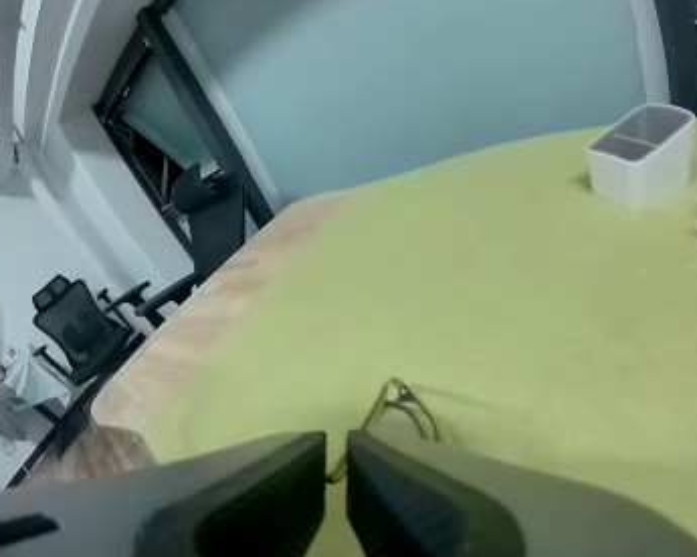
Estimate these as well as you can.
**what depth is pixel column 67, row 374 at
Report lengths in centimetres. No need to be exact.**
160

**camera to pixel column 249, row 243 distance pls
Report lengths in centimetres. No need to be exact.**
78

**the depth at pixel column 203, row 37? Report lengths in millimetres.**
988

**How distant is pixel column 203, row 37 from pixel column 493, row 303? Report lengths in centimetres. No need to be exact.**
145

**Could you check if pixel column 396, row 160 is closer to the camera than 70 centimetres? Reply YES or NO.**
NO

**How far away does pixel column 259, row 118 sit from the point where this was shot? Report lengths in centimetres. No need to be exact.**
117

